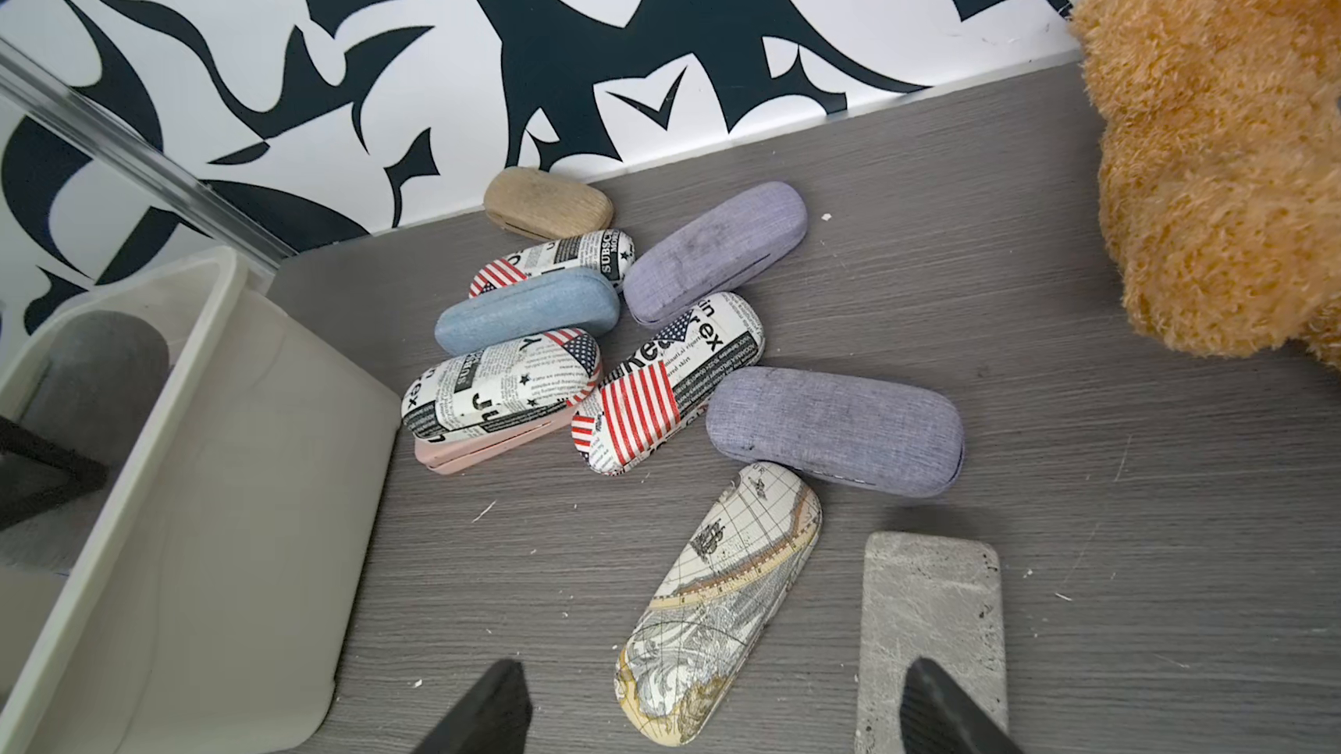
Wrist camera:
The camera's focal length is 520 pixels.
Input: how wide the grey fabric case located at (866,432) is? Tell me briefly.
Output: That'd be about 61 millimetres.
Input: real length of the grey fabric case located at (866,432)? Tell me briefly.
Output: Probably 156 millimetres.
